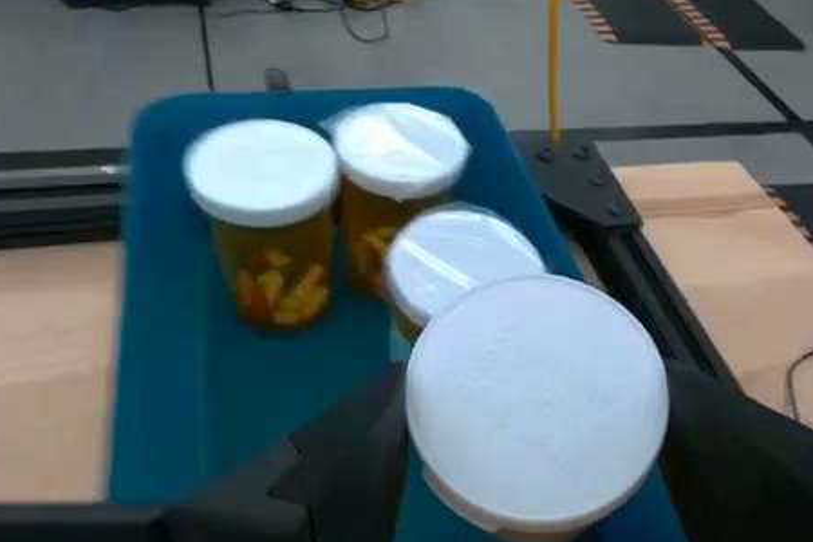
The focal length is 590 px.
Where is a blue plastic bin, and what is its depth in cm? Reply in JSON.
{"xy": [224, 385], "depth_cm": 19.8}
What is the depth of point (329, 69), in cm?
186.7
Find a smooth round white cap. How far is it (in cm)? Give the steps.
Location: (261, 168)
Opposite edges: (185, 173), (336, 173)
Span in the image = 336 - 185 = 151 px
Physical span ~ 4.3 cm
Distance = focal length * physical span / span in the image = 590 * 4.3 / 151 = 16.8 cm
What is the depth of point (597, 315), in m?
0.102
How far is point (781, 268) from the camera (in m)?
0.292
